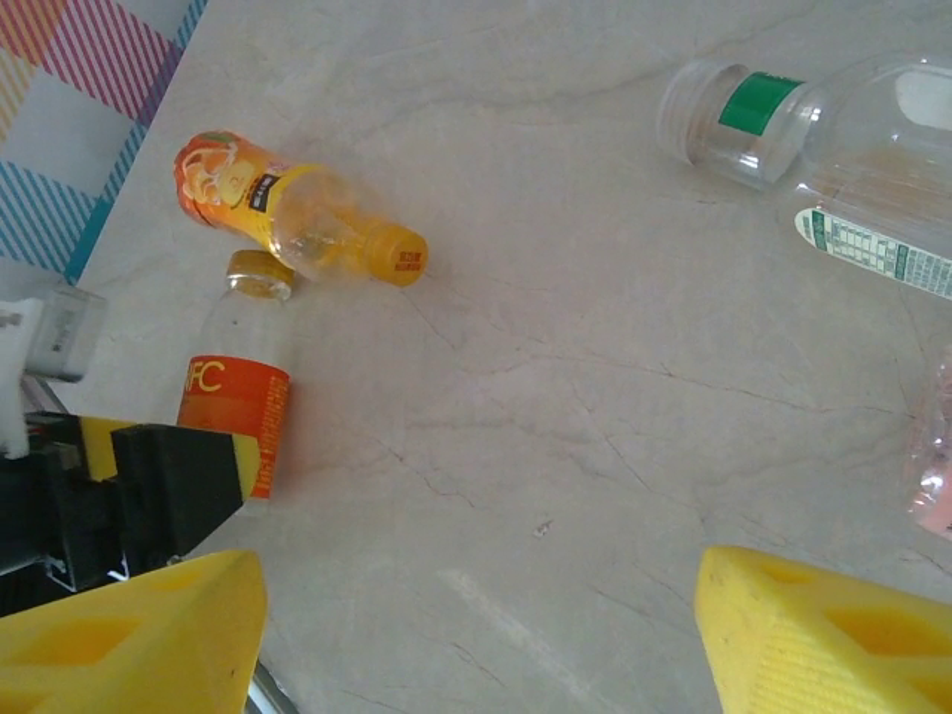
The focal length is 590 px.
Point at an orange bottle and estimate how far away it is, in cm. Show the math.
Location: (281, 200)
Edge pixels: (277, 257), (325, 166)
Span in the image = √((325 − 277)² + (257 − 166)²) = 103 px
Actual span ≈ 5.9 cm
Depth = focal length × actual span ÷ span in the image = 590 × 5.9 ÷ 103 = 33.8 cm
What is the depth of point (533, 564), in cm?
26.9
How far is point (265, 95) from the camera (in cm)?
45.4
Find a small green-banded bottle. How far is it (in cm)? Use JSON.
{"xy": [740, 113], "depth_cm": 21.6}
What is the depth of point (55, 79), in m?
0.527
